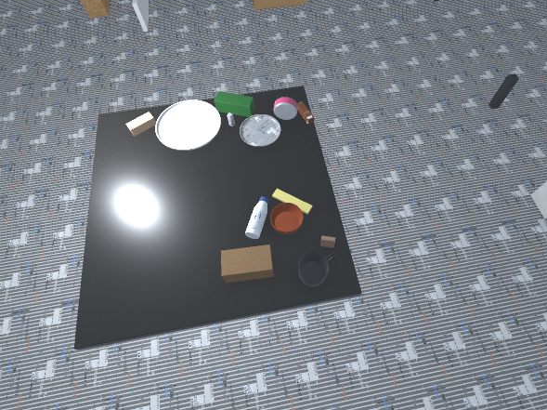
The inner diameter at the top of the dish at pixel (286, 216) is 9.7 cm.
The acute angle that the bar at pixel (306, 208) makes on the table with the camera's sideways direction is 31 degrees.
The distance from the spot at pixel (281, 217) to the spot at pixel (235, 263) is 22.2 cm.
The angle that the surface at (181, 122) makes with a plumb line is 90 degrees.
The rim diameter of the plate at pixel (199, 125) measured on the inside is 22.4 cm.
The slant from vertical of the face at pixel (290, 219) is 90 degrees.
